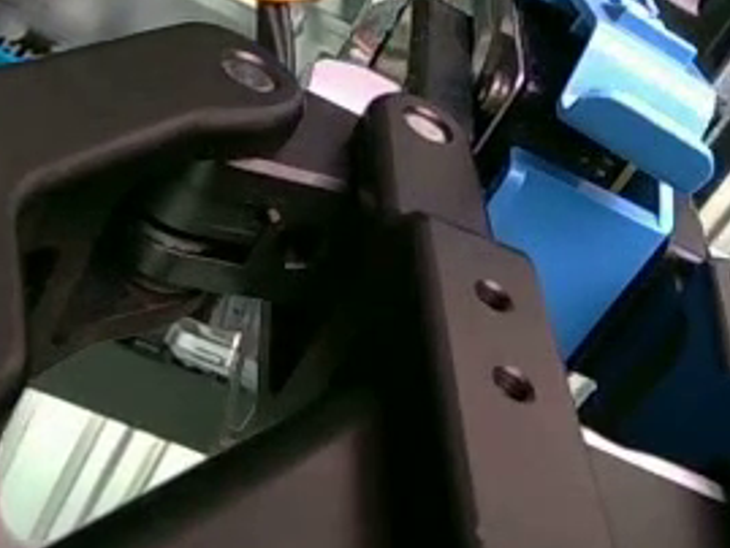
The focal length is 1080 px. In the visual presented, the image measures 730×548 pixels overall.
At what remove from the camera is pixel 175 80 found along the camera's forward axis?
101mm

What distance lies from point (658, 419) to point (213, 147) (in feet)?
0.18

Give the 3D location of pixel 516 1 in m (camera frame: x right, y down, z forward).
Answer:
(0.021, -0.038, 0.148)

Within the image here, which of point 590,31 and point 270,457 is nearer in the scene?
point 270,457

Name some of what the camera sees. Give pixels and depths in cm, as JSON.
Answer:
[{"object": "disk", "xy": [560, 14], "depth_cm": 14.8}]

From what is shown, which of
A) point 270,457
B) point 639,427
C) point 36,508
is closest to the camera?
point 270,457

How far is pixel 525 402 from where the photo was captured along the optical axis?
8.1cm

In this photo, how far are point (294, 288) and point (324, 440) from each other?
34mm

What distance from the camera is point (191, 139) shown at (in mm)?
98

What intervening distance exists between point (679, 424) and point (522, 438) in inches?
1.57

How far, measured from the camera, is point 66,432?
66.2 centimetres

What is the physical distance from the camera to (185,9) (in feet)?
1.64

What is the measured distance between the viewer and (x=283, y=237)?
108 millimetres

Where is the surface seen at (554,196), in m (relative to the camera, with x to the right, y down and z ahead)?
(0.023, -0.009, 0.125)

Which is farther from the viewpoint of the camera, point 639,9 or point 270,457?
point 639,9

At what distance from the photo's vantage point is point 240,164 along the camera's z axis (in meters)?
0.10

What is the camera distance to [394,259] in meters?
0.09

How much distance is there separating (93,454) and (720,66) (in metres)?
0.47
